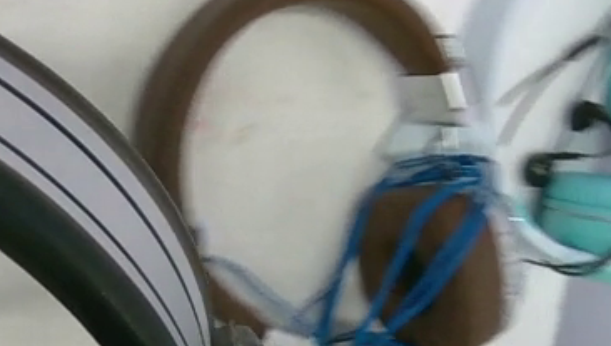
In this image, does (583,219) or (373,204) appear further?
(583,219)

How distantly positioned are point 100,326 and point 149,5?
201 mm

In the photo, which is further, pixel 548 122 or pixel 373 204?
pixel 548 122

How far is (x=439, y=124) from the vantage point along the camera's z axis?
327 mm

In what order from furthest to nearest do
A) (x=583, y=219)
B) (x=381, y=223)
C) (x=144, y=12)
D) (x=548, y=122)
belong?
(x=548, y=122) → (x=583, y=219) → (x=381, y=223) → (x=144, y=12)

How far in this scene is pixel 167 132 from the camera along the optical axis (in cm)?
24.8

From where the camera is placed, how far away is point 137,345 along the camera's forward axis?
9.0 cm

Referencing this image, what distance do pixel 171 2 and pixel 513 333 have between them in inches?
11.26

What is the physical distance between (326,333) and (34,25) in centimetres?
18.2

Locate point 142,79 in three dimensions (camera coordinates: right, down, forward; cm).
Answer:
(-6.2, -3.5, 27.1)

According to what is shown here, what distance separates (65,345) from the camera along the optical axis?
269mm

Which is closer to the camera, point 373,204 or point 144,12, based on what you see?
point 144,12

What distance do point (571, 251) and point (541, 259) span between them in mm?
17

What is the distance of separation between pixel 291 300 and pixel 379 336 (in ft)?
0.162

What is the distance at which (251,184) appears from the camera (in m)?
0.309

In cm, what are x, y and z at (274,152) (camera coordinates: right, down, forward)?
(-1.4, -0.8, 31.4)

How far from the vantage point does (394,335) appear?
0.321 meters

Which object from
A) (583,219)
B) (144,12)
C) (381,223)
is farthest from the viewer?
(583,219)

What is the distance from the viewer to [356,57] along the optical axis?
0.331 m

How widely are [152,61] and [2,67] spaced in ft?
0.576

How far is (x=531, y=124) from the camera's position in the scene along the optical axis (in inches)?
16.15

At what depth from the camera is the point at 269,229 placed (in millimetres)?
319

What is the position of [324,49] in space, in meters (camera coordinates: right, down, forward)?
(0.007, -0.052, 0.320)
